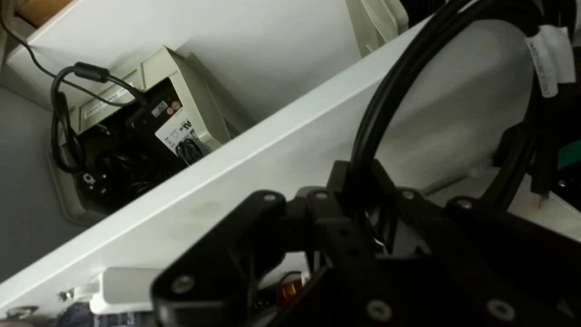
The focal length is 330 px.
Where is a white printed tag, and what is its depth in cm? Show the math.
Location: (176, 128)
Edge pixels: (167, 120), (185, 137)
Apparent size = √((185 − 167)² + (137 − 120)²) = 25 px
Actual size ≈ 2.9 cm
Distance from the camera = focal length × actual size ÷ apparent size = 330 × 2.9 ÷ 25 = 38.3 cm
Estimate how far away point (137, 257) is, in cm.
23.1
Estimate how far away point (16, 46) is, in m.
0.416
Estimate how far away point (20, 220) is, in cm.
34.9
